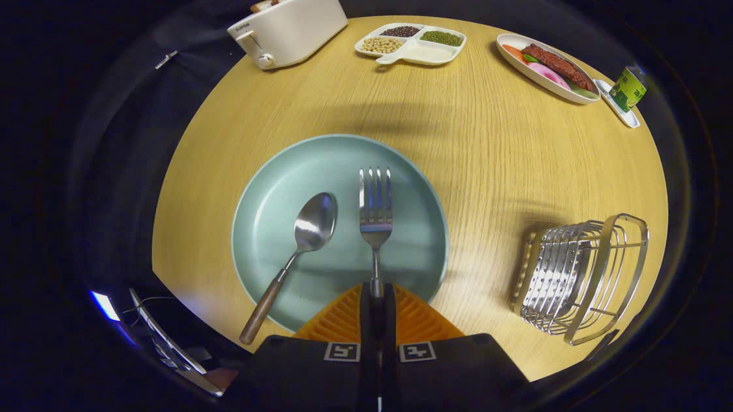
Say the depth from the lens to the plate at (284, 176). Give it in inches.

7.9

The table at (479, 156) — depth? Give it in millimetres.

180

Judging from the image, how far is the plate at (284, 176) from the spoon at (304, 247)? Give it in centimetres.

8.3

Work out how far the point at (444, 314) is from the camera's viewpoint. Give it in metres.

0.152

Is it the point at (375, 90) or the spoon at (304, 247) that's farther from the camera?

point at (375, 90)

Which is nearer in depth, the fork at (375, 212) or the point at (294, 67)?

fork at (375, 212)

